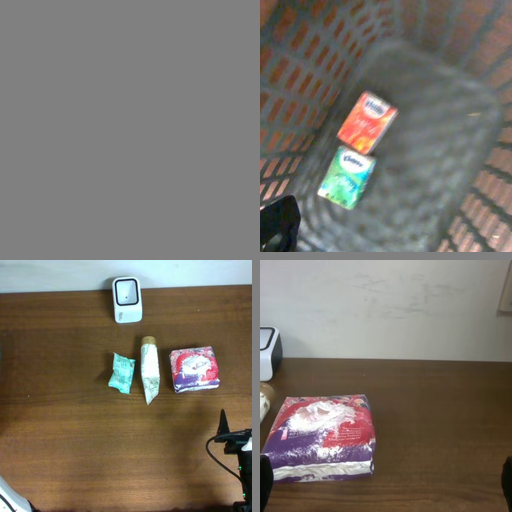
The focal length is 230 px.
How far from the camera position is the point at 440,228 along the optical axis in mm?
317

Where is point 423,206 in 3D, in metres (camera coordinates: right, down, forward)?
(0.055, 0.118, 0.326)

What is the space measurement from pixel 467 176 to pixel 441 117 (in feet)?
0.309

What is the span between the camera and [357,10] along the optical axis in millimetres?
259

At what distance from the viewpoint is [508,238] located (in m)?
0.189

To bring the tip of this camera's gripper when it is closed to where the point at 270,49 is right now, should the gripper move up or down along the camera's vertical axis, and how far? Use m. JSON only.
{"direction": "up", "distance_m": 0.096}

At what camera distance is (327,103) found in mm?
319

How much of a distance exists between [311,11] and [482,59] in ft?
0.621

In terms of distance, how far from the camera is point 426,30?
0.896 ft

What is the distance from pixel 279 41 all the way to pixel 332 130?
0.532ft

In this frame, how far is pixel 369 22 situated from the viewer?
286 millimetres

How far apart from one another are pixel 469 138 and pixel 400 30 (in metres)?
0.179

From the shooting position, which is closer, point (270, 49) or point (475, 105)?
point (270, 49)

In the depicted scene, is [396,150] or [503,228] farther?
[396,150]

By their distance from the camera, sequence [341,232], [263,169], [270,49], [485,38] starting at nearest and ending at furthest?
[270,49] < [485,38] < [263,169] < [341,232]

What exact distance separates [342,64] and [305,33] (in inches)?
3.34

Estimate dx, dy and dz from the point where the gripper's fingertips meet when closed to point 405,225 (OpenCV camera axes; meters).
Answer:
(0.019, 0.110, 0.234)

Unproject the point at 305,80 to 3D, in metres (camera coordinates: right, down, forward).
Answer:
(-0.085, -0.049, 0.255)

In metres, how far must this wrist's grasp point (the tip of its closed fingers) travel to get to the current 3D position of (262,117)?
0.188

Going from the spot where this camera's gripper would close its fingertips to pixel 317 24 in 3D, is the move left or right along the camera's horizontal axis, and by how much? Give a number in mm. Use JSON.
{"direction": "left", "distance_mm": 75}

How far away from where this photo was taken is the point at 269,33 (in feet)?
0.614

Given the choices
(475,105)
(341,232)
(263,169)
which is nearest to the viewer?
(263,169)

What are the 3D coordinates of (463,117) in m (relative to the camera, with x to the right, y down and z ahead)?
(0.113, -0.012, 0.321)

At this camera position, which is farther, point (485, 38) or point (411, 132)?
point (411, 132)

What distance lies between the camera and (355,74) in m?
0.338

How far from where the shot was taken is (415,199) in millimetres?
328

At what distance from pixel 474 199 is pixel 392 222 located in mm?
125
